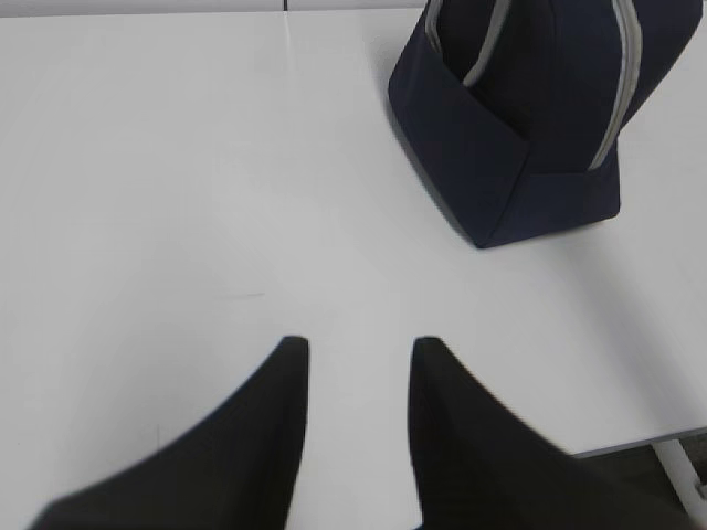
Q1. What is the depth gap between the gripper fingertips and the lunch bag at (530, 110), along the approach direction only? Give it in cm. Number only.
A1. 28.4

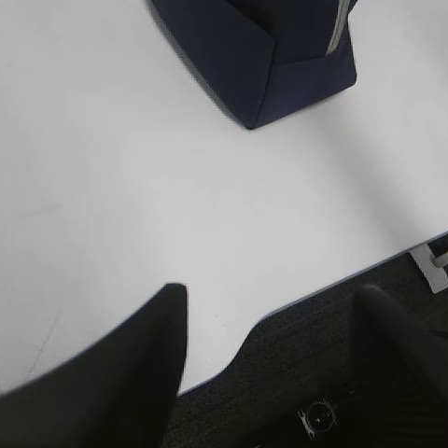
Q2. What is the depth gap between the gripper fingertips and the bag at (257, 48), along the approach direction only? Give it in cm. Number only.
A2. 30.5

